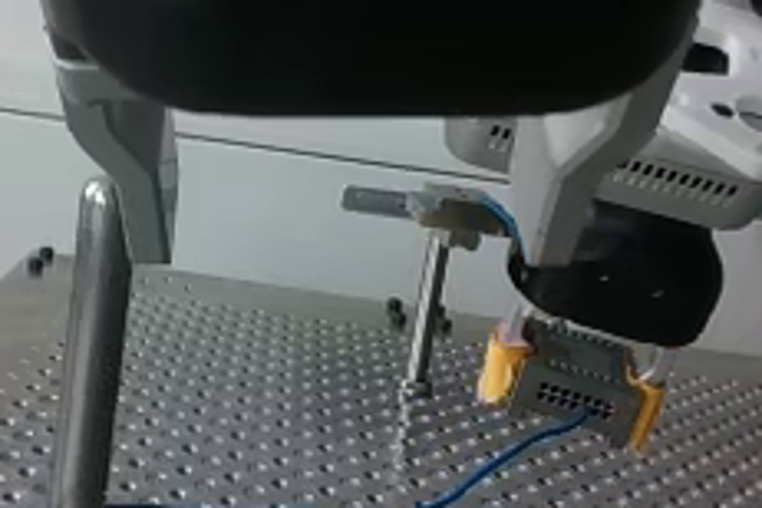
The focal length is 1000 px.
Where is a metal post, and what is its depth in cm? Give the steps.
Position in the image: (100, 291)
Endpoints: (66, 364), (119, 370)
Size in the image = √((119 − 66)² + (370 − 364)²) = 53 px
Real size ≈ 1.1 cm
Depth = focal length × real size ÷ size in the image = 1000 × 1.1 ÷ 53 = 20.8 cm
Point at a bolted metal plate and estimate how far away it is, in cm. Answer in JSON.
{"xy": [265, 420], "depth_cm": 47.9}
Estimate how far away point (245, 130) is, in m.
1.151
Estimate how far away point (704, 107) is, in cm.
24.8
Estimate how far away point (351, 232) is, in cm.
116.2
